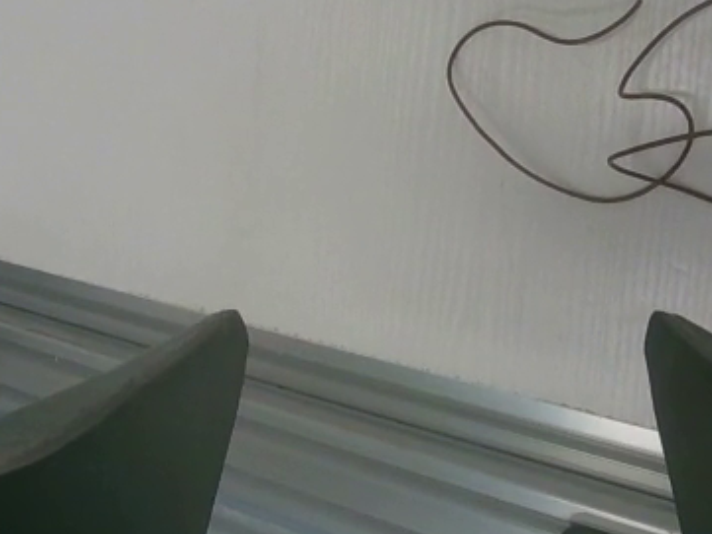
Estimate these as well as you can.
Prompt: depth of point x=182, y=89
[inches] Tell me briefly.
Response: The camera sees point x=182, y=89 at a depth of 14.9 inches.

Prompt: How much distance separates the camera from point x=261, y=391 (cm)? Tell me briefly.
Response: The estimated depth of point x=261, y=391 from the camera is 39.4 centimeters.

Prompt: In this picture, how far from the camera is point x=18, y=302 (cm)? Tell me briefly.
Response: Point x=18, y=302 sits 47.8 centimeters from the camera.

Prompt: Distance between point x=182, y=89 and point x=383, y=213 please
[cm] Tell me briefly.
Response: A string stretched from point x=182, y=89 to point x=383, y=213 would measure 12.2 centimeters.

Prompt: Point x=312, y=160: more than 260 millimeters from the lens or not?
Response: Yes

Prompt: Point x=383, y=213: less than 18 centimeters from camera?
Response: No

